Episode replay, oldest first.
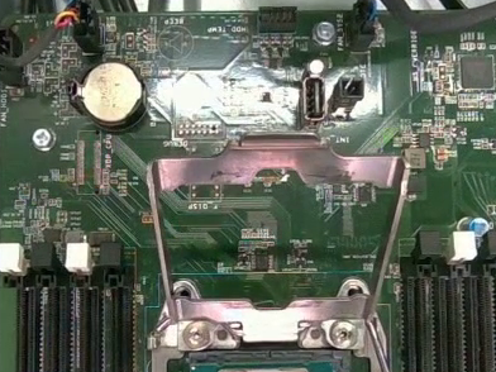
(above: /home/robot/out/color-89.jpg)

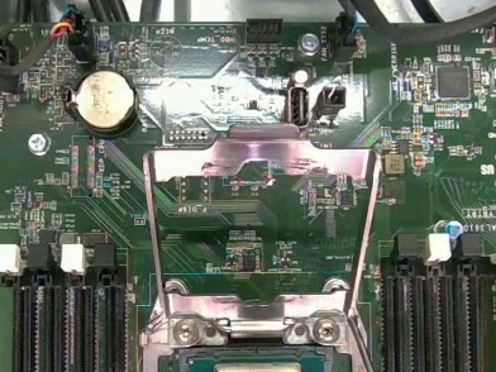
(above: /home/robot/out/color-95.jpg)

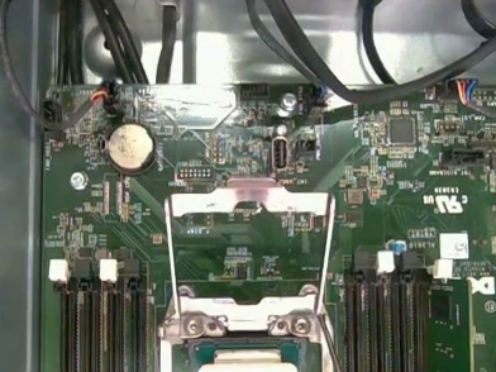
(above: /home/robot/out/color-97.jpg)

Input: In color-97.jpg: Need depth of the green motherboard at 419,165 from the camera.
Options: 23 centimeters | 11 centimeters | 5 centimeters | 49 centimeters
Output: 23 centimeters
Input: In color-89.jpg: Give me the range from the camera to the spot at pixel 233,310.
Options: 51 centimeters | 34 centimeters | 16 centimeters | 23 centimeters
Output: 16 centimeters
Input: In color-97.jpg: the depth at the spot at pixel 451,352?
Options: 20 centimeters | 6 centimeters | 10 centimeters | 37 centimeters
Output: 20 centimeters
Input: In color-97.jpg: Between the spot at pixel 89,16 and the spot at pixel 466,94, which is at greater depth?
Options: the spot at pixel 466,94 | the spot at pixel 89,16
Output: the spot at pixel 89,16
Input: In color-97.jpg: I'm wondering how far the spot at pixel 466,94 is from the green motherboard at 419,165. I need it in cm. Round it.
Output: 4 centimeters
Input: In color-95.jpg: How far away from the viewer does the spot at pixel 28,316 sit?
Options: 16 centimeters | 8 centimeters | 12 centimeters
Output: 16 centimeters
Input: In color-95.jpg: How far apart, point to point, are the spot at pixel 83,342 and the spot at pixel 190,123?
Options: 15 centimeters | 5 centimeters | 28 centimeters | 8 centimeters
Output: 8 centimeters
